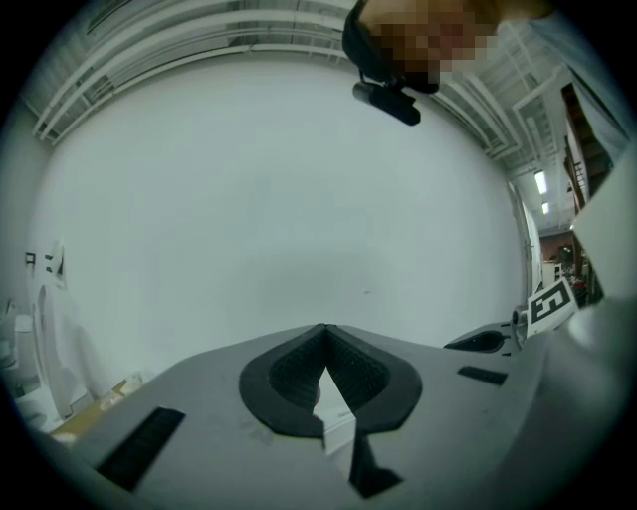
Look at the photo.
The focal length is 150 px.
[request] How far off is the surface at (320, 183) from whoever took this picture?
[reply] The estimated depth of the surface at (320, 183) from the camera is 47.8 centimeters.
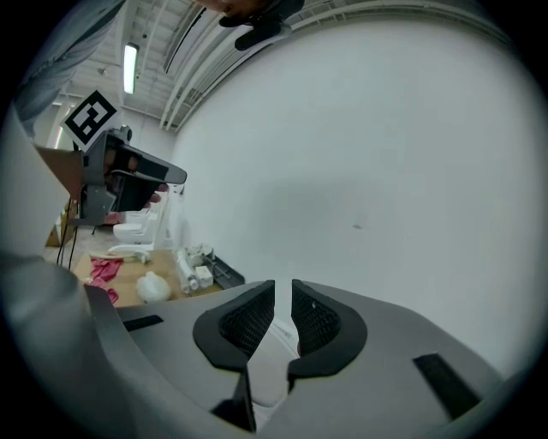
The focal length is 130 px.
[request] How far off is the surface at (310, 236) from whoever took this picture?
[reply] The estimated depth of the surface at (310, 236) from the camera is 39.1 centimeters.
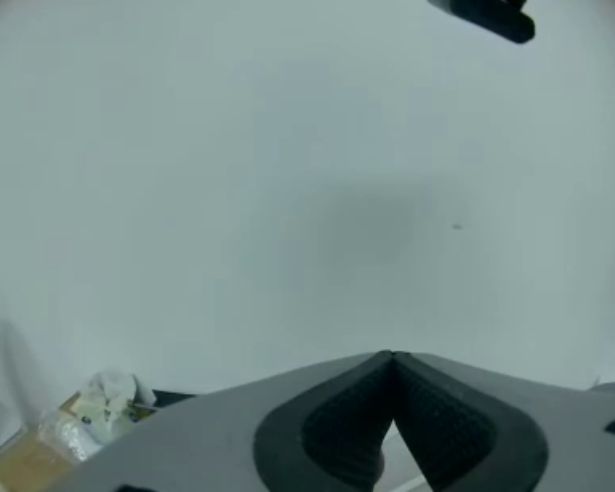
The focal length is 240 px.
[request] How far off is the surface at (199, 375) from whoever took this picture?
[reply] The estimated depth of the surface at (199, 375) from the camera is 49.2 centimeters.
